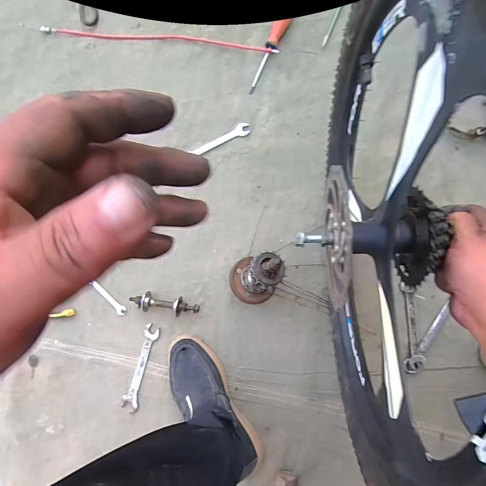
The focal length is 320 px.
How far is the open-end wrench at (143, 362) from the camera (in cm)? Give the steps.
Edge pixels: (152, 323), (128, 405)
Real size across the view ≈ 17.4 cm
Size in pixels = √((152 - 128)² + (405 - 323)²) = 85 px
Distance = focal length × real size / size in pixels = 320 × 17.4 / 85 = 65.5 cm
